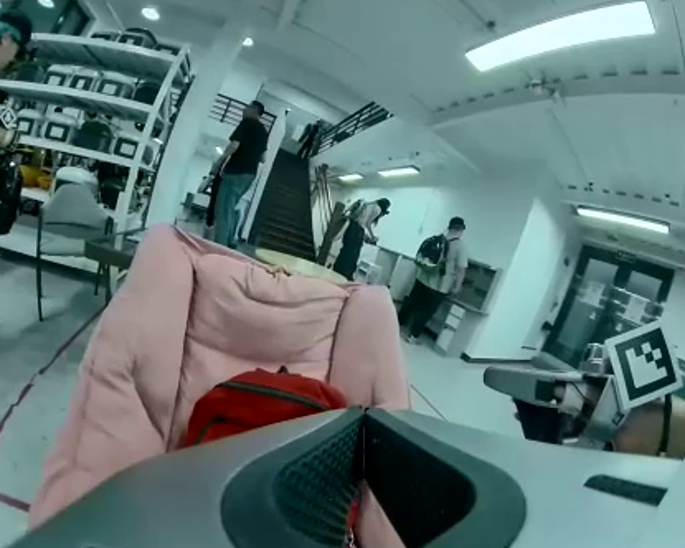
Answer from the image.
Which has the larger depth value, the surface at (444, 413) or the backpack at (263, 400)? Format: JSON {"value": "surface at (444, 413)"}
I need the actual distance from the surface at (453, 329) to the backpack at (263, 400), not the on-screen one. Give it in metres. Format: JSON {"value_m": 3.45}
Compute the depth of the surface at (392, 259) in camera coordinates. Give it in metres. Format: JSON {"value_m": 5.01}
